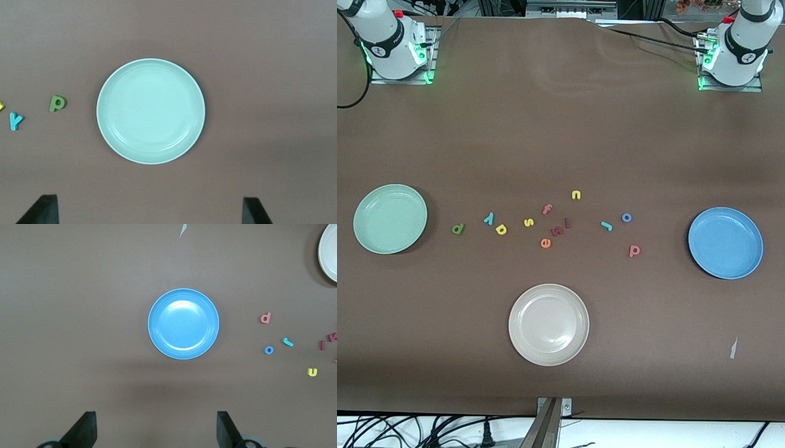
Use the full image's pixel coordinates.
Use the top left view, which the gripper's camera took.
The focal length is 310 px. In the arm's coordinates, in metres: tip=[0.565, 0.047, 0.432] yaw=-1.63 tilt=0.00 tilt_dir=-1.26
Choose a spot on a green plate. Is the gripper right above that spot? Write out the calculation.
Green plate: pixel (150, 112)
Spot straight below the gripper: (165, 95)
Gap right in the image ≈ -0.028 m
Gap up in the image ≈ -0.031 m
Image right, in the arm's axes = (cos(yaw), sin(yaw)) = (cos(-1.63), sin(-1.63)) = (-0.059, -0.998)
Image up, in the arm's axes = (-sin(yaw), cos(yaw)) = (0.998, -0.059)
Move = gap right × image right + gap up × image up = -0.028 × (-0.059, -0.998) + (-0.031) × (0.998, -0.059) = (-0.029, 0.030) m
Goal = tip + move = (0.565, 0.047) + (-0.029, 0.030) = (0.536, 0.077) m
Distance to move = √((-0.029)² + 0.030²) = 0.042 m
Lined up (within 0.02 m)? 0.042 ≥ 0.02, so no
